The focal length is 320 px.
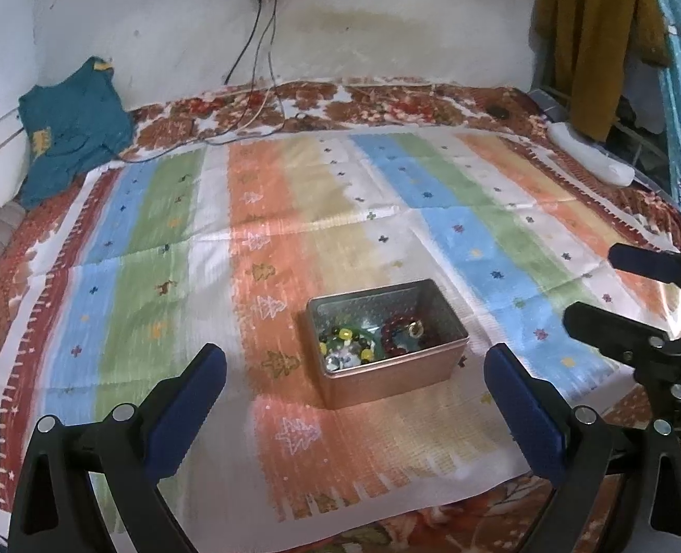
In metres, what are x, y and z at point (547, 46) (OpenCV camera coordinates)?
(0.939, -1.039, 0.945)

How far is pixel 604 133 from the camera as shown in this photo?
2.542 ft

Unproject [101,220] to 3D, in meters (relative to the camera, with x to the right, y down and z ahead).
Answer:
(-0.478, -0.103, 0.502)

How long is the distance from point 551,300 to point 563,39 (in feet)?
3.921

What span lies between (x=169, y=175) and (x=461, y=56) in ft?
3.871

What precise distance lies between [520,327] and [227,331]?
1.203 ft

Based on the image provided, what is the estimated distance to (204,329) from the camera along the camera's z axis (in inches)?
13.73

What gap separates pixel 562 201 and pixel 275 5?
1.073 m

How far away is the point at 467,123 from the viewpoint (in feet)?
3.137

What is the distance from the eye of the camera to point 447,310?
0.316 m

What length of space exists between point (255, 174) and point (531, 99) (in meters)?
1.205

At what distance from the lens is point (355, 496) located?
0.698 ft

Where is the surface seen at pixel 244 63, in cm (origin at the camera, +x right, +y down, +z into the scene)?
(-34.5, -73.4, 90.4)

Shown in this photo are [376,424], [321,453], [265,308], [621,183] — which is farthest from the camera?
[621,183]

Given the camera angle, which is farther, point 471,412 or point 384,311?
point 384,311

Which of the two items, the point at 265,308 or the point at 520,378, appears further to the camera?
the point at 265,308

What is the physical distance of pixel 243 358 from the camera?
0.325 metres

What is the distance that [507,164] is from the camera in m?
0.764

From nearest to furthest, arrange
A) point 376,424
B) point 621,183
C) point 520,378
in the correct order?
point 520,378 < point 376,424 < point 621,183

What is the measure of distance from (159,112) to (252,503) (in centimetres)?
110.9

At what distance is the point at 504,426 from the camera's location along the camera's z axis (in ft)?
0.852

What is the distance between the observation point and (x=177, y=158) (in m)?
0.684

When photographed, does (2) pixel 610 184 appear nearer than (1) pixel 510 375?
No
